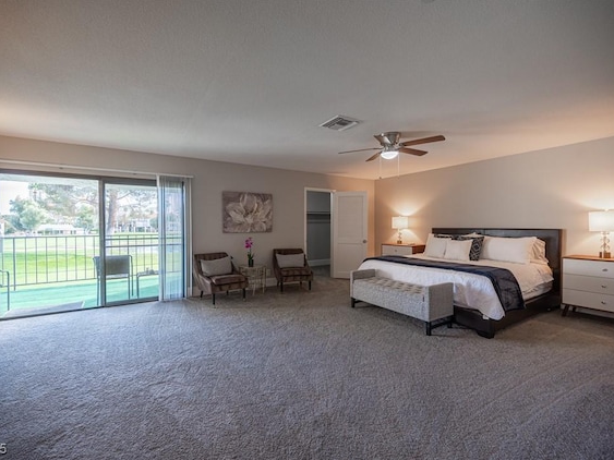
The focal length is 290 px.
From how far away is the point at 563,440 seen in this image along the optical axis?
1.73m

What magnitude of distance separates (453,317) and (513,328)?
0.68 meters

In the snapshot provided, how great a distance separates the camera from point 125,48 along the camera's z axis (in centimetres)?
183

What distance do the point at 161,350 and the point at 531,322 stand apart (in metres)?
4.37

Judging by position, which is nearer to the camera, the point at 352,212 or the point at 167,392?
the point at 167,392

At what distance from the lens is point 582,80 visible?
2402mm

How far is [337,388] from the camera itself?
2204 mm

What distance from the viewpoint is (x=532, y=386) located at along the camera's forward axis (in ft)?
7.48

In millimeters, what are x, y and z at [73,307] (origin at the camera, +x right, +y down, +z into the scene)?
(-3453, 1153, 4097)

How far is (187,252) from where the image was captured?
4.77 meters

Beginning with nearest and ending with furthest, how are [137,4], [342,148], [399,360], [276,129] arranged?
[137,4] < [399,360] < [276,129] < [342,148]

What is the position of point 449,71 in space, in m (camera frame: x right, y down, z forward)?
(1.06, -1.18, 2.21)

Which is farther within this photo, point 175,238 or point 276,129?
point 175,238

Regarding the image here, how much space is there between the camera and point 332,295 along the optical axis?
4981mm

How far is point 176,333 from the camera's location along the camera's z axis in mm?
3268

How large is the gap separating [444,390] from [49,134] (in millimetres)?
5080

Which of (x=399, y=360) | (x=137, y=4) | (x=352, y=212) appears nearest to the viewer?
(x=137, y=4)

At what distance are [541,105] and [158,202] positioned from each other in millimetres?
4929

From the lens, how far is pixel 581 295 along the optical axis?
3.87m

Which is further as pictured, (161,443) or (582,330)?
(582,330)

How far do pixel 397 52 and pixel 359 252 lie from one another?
496 centimetres

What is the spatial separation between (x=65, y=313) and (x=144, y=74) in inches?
142

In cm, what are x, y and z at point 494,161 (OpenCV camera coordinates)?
(319, -116, 509)
